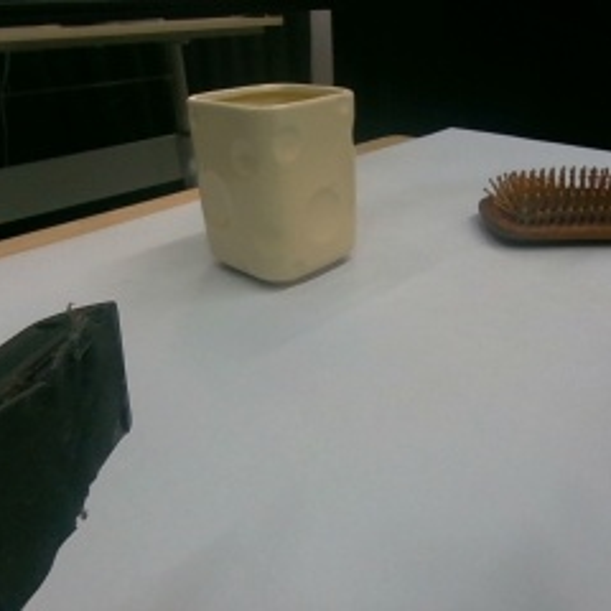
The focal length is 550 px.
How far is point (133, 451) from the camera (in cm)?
22.5
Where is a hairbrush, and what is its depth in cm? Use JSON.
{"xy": [571, 210], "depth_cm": 39.7}
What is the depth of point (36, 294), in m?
0.35
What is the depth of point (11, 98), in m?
1.58
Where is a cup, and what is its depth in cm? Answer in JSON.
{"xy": [276, 179], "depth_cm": 31.3}
